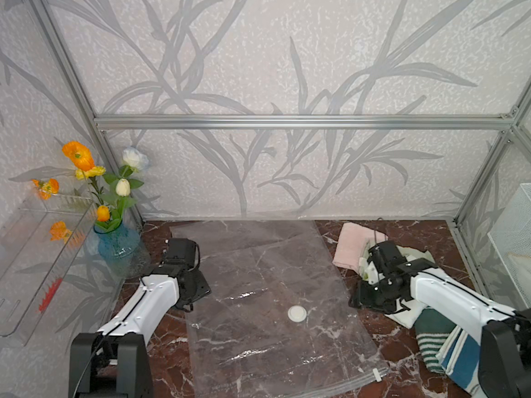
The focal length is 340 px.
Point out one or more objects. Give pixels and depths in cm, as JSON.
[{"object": "white round bag valve", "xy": [297, 313], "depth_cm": 97.3}, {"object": "orange white artificial flowers", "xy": [111, 191], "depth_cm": 92.9}, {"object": "blue glass vase", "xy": [122, 249], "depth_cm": 98.9}]
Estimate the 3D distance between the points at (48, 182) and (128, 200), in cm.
20.8
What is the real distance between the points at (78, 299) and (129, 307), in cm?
51.1
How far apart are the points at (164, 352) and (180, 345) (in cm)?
4.4
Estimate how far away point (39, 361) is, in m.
0.782
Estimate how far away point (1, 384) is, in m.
0.682
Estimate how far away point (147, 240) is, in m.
1.175
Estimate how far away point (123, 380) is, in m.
0.451
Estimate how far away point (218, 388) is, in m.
0.849
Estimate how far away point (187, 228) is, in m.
1.190
